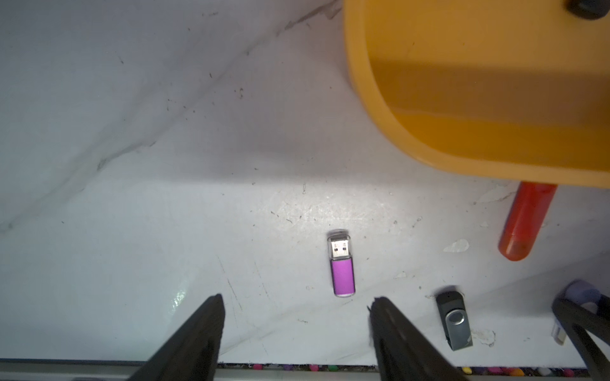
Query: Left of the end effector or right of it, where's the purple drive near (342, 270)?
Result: Right
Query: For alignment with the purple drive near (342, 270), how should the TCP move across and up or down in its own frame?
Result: Right: 1.2 inches / down: 1.4 inches
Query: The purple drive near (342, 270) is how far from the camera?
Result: 6.3 inches
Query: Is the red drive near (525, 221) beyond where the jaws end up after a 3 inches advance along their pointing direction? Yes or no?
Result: No
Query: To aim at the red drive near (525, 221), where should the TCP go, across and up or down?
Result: Right: 5.9 inches / up: 0.2 inches
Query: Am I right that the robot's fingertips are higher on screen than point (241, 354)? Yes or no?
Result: Yes
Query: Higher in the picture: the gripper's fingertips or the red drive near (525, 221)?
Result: The red drive near (525, 221)
